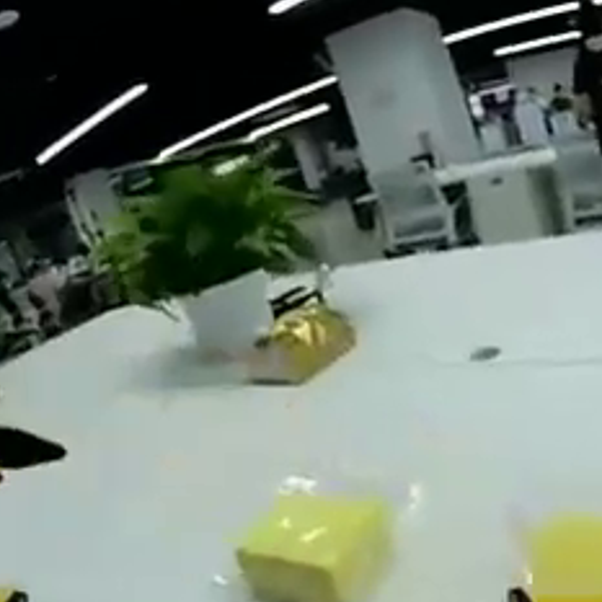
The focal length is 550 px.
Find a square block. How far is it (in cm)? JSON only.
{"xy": [316, 543], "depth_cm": 33.2}
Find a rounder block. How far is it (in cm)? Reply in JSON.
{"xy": [590, 572], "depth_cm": 22.6}
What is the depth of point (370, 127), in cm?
500.4
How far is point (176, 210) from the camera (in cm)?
82.2
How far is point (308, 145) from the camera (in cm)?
535.9
